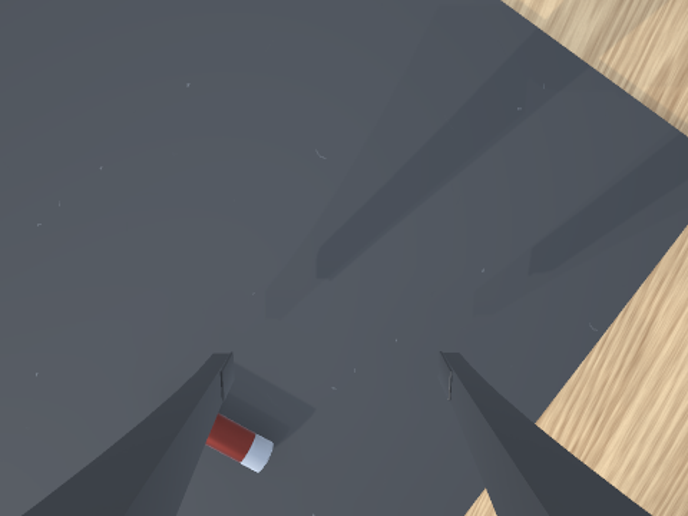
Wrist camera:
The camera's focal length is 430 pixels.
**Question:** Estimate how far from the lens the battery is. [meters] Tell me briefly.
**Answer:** Its depth is about 0.197 m.

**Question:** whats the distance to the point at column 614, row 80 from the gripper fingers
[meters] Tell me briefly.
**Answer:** I'd put it at 0.168 m.

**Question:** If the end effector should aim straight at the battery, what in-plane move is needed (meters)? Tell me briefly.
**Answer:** Slide 0.044 m to the left and 0.044 m down.

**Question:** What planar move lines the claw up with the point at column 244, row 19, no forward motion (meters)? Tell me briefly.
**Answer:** Translate 0.037 m to the left and 0.137 m up.

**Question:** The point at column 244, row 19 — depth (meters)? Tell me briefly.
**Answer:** Depth: 0.174 m.

